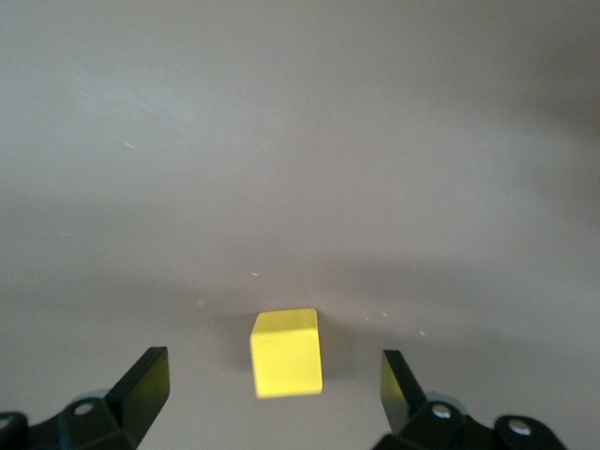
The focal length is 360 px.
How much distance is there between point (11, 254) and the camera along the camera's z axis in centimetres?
31.3

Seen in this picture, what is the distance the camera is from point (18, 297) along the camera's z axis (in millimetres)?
318

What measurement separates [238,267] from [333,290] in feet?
0.269

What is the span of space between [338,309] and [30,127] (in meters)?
0.301

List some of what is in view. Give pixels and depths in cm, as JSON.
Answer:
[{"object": "yellow block", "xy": [286, 352], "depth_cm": 26.4}]

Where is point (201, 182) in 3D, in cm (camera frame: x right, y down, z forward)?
(-8.4, -3.7, 30.0)

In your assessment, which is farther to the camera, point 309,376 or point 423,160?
point 423,160

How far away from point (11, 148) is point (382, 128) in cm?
31.0

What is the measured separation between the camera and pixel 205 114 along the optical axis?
29.4 centimetres

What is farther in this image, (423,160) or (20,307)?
(20,307)

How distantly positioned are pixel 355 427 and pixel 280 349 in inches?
4.78

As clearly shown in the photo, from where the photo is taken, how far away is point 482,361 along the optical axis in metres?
0.307

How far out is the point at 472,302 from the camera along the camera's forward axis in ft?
0.991

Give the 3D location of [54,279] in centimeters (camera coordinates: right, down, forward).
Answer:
(-21.7, 4.7, 31.4)

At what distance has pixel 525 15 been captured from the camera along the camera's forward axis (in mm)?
276

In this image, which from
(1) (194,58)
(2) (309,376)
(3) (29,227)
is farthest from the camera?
(3) (29,227)

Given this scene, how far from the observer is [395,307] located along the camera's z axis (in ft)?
1.001

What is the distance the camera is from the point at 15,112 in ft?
0.984
